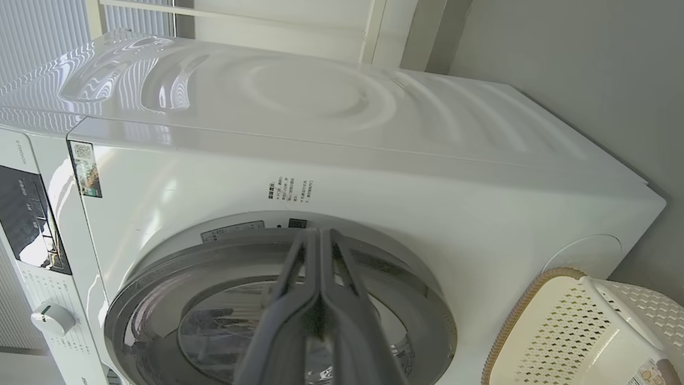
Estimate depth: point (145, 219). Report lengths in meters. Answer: Roughly 0.364 meters from the viewpoint.
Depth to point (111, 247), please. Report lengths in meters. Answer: It's 0.378 meters away.
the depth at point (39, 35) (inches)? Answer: Point (39, 35) sits about 34.4 inches away.
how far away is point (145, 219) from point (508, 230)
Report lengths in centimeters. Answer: roughly 39.0 centimeters
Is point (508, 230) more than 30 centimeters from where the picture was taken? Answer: yes
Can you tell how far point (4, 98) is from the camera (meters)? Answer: Close to 0.330 meters.
